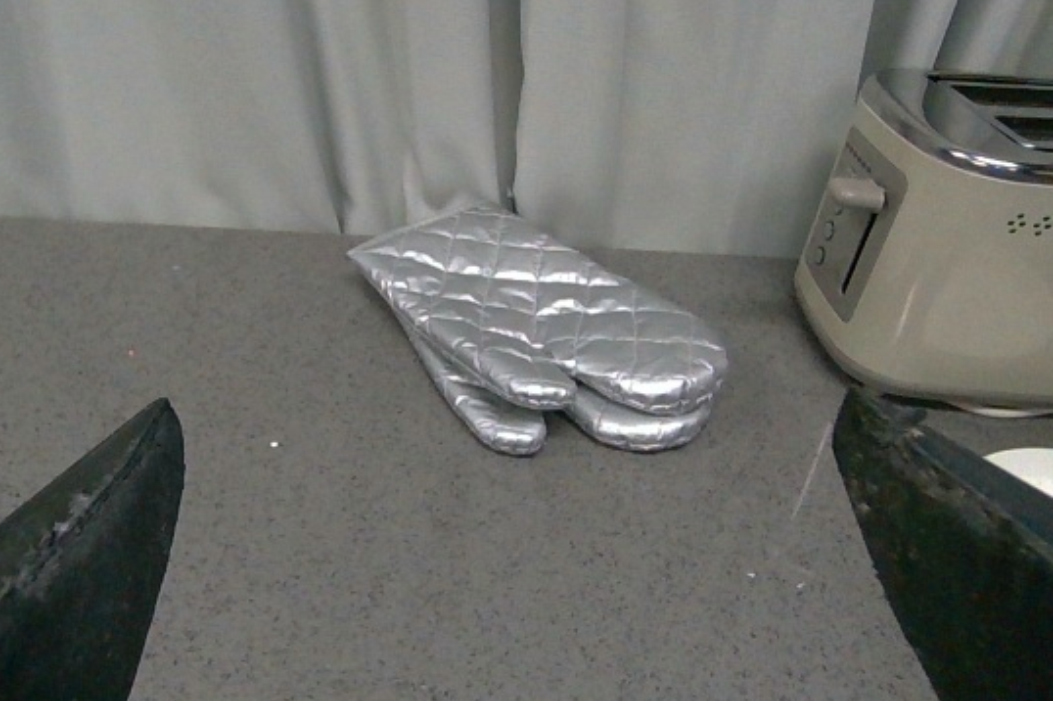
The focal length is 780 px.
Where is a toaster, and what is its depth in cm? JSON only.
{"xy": [924, 267], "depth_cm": 47.9}
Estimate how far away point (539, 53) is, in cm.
58.6
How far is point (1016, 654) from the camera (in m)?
0.07
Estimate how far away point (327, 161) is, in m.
0.68
